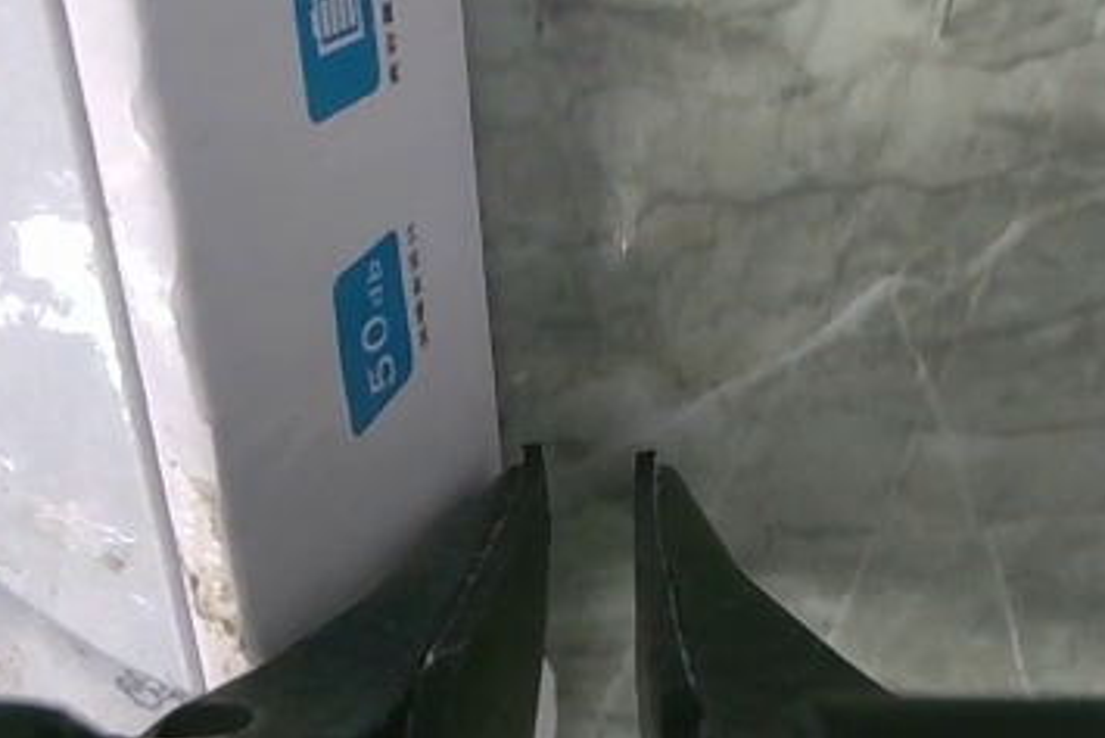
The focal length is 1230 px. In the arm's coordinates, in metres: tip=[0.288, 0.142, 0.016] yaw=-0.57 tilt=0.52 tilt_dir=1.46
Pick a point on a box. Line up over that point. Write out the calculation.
Box: pixel (51, 316)
Where the gripper would land: (601, 466)
Error right in the picture ~ -0.035 m
Error up in the picture ~ 0.036 m
Picture right, in the arm's axes = (cos(yaw), sin(yaw)) = (cos(-0.57), sin(-0.57)) = (0.842, -0.540)
Picture up, in the arm's axes = (-sin(yaw), cos(yaw)) = (0.540, 0.842)
Move = error right * picture right + error up * picture up = -0.035 * (0.842, -0.540) + 0.036 * (0.540, 0.842) = (-0.010, 0.049) m
New position = tip + move = (0.288, 0.142) + (-0.010, 0.049) = (0.278, 0.191) m
Length of the move = sqrt((-0.010)**2 + 0.049**2) = 0.050 m
Lined up before the move (within 0.02 m)? 0.050 >= 0.02, so no
